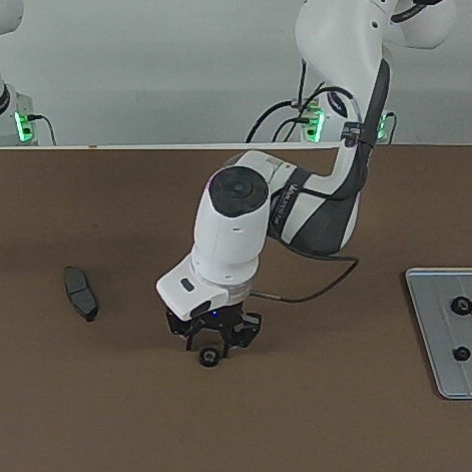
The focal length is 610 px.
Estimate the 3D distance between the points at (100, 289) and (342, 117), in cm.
66.2
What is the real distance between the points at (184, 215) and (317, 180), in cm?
41.0
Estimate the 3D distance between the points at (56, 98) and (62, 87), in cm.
5.1
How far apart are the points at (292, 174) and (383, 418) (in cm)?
40.8
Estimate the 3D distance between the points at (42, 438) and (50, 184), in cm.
50.2
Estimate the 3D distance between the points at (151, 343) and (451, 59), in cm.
144.3
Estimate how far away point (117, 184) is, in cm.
118.6
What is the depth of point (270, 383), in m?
0.947
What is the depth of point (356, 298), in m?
1.043
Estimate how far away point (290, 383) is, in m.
0.947
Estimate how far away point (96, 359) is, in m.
0.967
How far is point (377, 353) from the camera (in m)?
0.983
